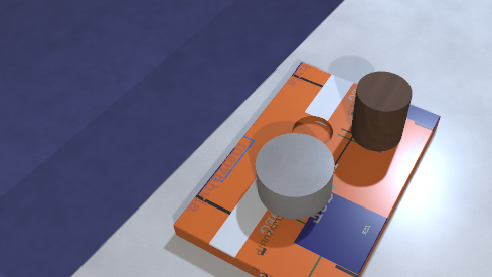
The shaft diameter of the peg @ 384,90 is 3.3 centimeters.
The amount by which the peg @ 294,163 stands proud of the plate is 2.3 centimeters.
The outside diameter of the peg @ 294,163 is 4.5 centimeters.
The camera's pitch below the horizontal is 51°.
